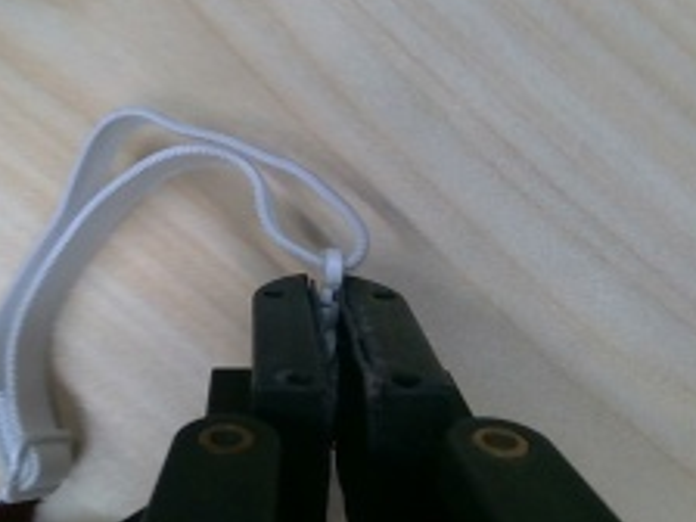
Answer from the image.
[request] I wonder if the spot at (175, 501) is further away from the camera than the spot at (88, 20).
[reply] No.
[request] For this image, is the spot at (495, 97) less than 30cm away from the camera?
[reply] Yes.
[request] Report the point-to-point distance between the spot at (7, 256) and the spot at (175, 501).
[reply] Best guess: 7.5cm.
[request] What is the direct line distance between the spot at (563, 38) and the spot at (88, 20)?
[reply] Estimated: 8.5cm.
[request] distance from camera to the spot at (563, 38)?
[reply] It's 12.8cm away.
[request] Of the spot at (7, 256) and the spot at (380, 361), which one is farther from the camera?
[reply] The spot at (7, 256).
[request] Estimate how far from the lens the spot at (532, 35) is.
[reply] That's 12.8cm.
